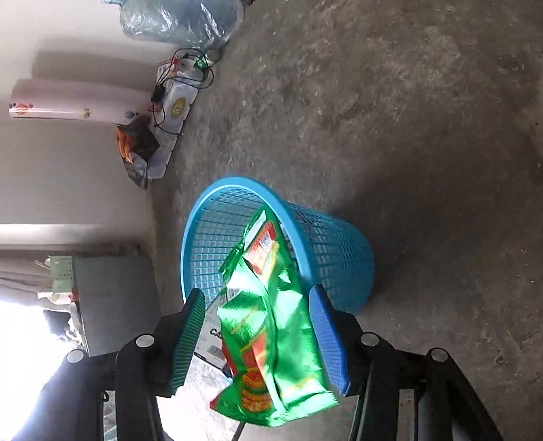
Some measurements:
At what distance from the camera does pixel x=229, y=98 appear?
approx. 67.0 centimetres
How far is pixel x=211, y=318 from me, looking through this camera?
approx. 32.1 centimetres
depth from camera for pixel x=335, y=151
approx. 41.8 centimetres
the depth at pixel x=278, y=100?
approx. 52.3 centimetres
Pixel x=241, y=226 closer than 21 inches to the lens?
yes
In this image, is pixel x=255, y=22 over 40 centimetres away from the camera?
yes
